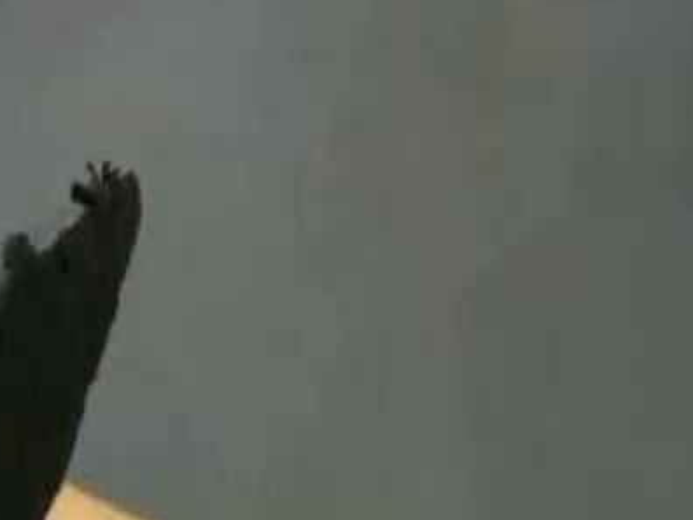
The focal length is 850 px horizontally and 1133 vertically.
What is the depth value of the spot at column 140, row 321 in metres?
0.291
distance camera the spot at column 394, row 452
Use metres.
0.248
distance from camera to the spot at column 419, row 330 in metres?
0.277
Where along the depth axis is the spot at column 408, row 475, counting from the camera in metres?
0.243
